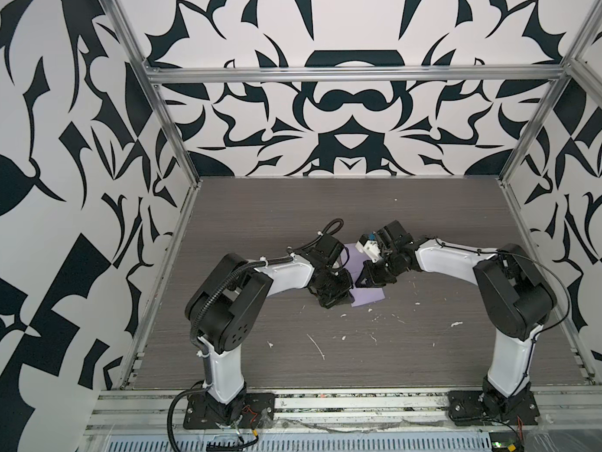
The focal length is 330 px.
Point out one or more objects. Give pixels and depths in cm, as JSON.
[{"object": "small green circuit board", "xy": [508, 447], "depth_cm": 71.7}, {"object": "aluminium base rail front", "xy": [114, 412], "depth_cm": 76.5}, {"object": "white slotted cable duct", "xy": [137, 444], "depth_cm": 71.7}]
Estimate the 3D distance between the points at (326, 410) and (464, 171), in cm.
96.3
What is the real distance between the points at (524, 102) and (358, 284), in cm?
78.1
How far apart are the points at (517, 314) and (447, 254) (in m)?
0.163
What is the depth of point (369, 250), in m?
0.908
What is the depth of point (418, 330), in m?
0.884
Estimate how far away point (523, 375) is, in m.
0.618
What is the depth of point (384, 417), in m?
0.748
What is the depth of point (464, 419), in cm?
71.9
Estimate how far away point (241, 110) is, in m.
1.068
